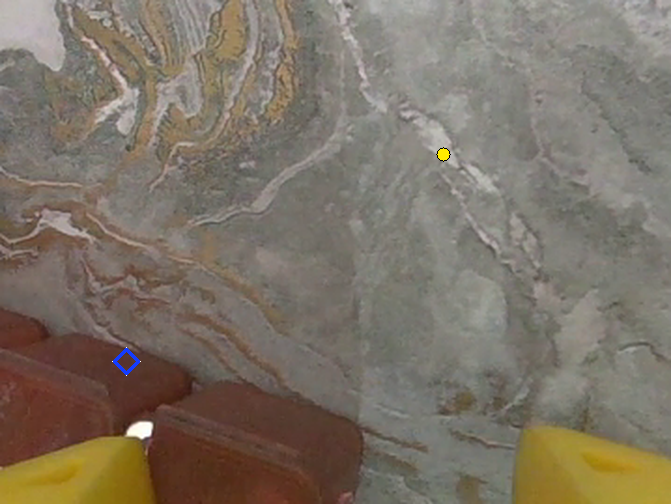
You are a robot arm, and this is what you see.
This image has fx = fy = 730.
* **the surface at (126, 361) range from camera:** 11.5 centimeters
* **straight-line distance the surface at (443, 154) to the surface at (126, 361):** 5.9 centimeters
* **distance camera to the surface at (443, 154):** 10.2 centimeters
